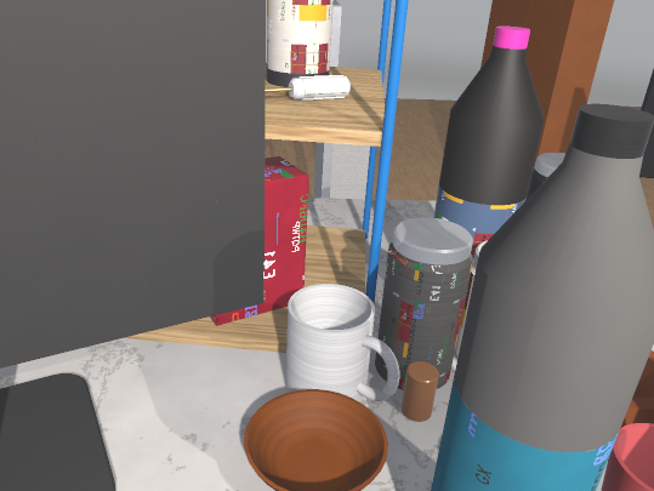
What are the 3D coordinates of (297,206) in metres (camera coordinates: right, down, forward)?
(-0.030, -0.040, 0.588)

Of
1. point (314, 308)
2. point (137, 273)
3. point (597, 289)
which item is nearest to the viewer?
point (597, 289)

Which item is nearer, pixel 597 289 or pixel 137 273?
pixel 597 289

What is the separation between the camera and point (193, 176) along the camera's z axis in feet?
1.353

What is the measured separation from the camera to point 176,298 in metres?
0.449

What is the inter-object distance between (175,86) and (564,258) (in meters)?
0.264

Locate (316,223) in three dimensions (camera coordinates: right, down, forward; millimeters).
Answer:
(-17, -33, 865)

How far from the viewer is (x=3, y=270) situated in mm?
373

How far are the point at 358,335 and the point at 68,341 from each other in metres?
0.225

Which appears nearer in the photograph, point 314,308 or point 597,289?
point 597,289

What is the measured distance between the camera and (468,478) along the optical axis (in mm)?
318

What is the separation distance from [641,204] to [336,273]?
0.476 metres

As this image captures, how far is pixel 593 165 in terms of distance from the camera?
0.249 metres

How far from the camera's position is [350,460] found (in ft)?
1.518

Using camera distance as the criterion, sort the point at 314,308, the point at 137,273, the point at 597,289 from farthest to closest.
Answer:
the point at 314,308, the point at 137,273, the point at 597,289

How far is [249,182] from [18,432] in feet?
0.907

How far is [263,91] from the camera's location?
412 mm

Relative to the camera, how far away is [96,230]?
15.50 inches

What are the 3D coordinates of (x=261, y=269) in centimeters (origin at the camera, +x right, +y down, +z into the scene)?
(-5.5, 2.0, 47.9)

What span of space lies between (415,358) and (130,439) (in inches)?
10.02

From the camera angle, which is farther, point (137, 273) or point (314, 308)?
point (314, 308)

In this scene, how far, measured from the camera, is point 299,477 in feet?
1.458

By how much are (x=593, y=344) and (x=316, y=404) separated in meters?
0.286
